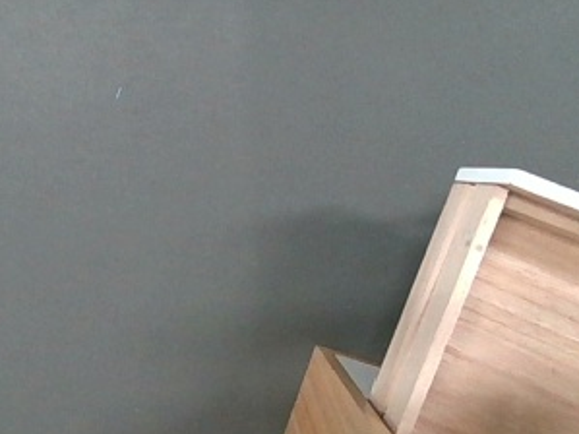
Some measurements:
### At what distance from the camera does the spot at column 399, row 111 appear? Answer in cm. Format: JSON
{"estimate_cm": 60.6}

### How far into the scene is the spot at column 111, row 59, counting from the camera? Answer in cm. Format: JSON
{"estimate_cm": 56.9}

### Depth reading at the spot at column 101, row 35? Answer in cm. Format: JSON
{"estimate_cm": 56.6}

### Is the spot at column 268, row 6 more distant from the camera than 140 cm? Format: JSON
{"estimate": false}

### Tell me how far into the scene the spot at column 10, row 144 sits, measured from the camera. Answer in cm. Format: JSON
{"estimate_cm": 56.4}

